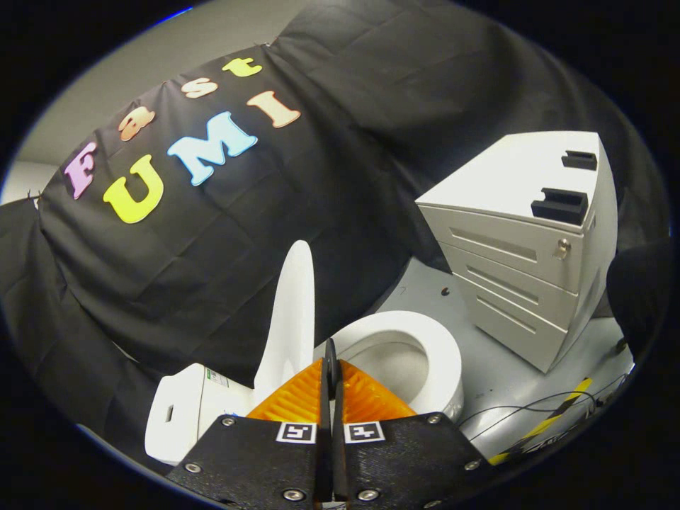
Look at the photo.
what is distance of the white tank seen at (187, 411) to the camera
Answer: Estimated at 10.0 in.
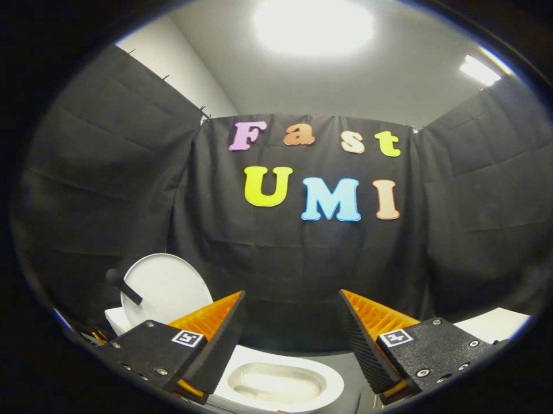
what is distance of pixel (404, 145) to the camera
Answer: Estimated at 50.6 in.
